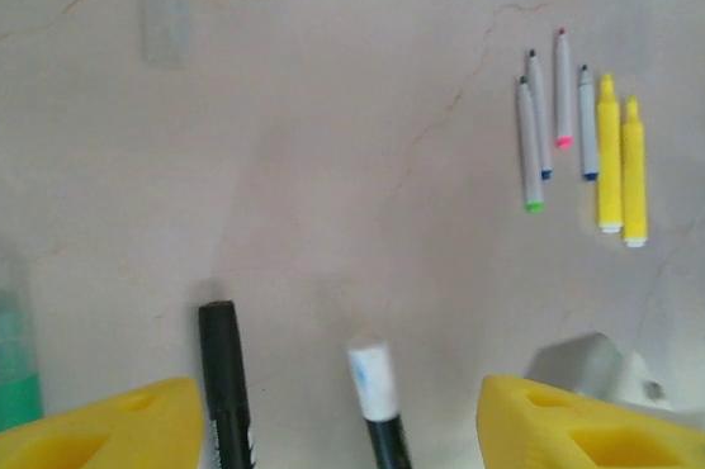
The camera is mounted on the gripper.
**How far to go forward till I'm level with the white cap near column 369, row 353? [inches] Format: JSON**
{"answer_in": 3.2}

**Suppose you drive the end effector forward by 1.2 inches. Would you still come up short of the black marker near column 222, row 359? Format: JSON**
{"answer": true}

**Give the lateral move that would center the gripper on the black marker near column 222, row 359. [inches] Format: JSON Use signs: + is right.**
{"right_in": -1.6}

